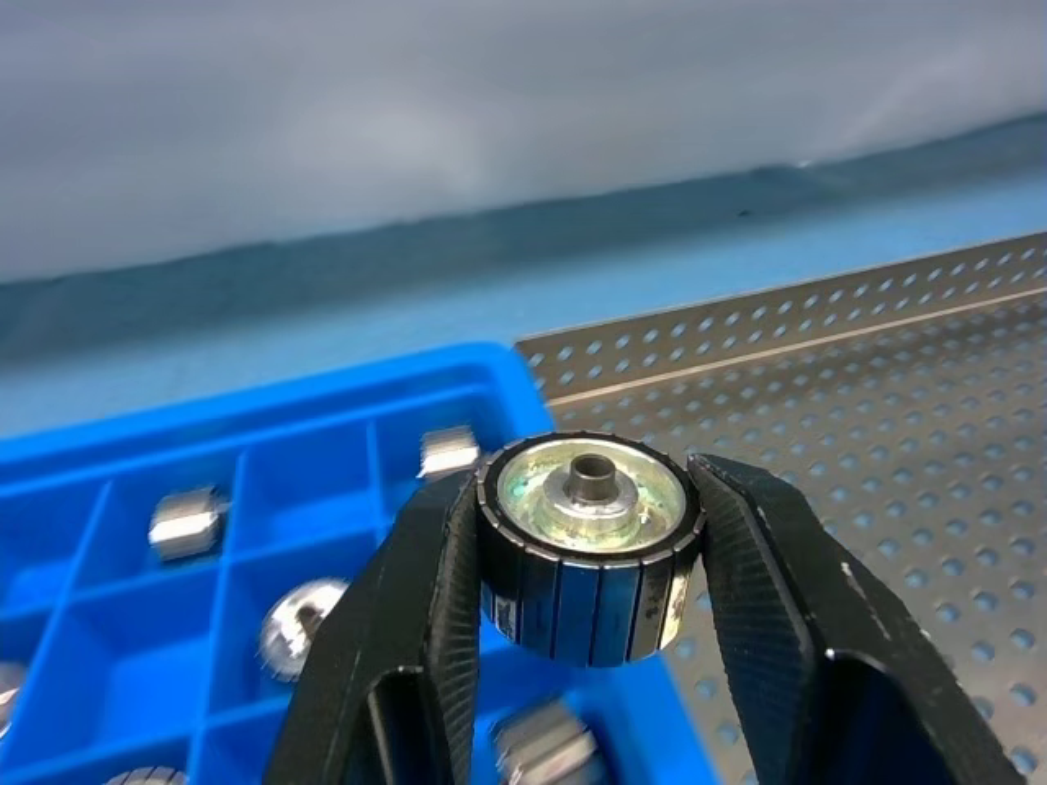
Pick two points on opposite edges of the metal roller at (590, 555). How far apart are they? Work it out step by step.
Real size ≈ 3.7 cm
Opposite edges: (590, 432), (590, 664)
Apparent size = 664 - 432 = 232 px
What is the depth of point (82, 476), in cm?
26.9
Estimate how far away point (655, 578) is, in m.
0.08
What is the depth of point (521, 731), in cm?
17.5
